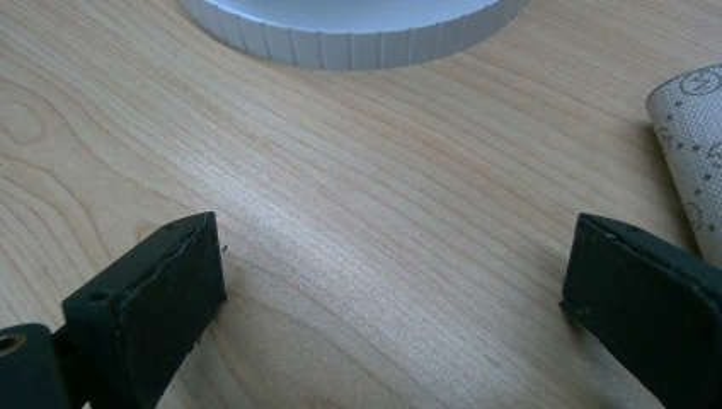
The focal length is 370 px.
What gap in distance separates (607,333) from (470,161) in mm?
60

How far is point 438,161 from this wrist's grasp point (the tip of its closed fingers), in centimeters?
2.5

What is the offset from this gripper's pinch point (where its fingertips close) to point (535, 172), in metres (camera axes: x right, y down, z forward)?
(0.045, -0.016, 0.001)

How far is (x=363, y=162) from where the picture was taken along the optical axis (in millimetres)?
115

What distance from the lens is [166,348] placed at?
2.56 inches

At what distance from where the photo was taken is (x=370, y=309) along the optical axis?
95mm

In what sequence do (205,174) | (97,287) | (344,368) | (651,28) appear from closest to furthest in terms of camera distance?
(97,287), (344,368), (205,174), (651,28)

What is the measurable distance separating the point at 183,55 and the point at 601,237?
0.477 ft

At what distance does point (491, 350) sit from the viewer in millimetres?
90

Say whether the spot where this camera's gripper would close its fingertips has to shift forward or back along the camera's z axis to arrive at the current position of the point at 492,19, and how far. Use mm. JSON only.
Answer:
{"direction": "forward", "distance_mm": 22}

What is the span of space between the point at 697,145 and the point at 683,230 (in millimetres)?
24

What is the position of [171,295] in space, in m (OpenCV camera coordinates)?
(-0.034, 0.016, 0.065)

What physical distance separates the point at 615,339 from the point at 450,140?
0.230 ft

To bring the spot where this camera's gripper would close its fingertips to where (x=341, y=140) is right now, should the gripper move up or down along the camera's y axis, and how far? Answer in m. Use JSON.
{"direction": "up", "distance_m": 0.027}

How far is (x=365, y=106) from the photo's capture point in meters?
0.126

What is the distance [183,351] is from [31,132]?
104 mm

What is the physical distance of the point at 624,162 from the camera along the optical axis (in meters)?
0.115

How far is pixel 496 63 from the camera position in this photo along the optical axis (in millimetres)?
135

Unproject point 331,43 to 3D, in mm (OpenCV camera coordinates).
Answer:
(-10, -54, 125)

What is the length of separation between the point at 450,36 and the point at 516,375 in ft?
0.356

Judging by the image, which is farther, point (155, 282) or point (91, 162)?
point (91, 162)

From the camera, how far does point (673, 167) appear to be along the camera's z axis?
0.104 m

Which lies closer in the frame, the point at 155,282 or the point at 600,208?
the point at 155,282

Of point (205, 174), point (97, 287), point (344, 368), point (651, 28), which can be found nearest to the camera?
point (97, 287)

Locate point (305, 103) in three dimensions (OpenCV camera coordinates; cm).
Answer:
(-1.9, -3.4, 12.7)

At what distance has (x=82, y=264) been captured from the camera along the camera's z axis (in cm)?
10.0

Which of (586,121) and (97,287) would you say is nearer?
(97,287)
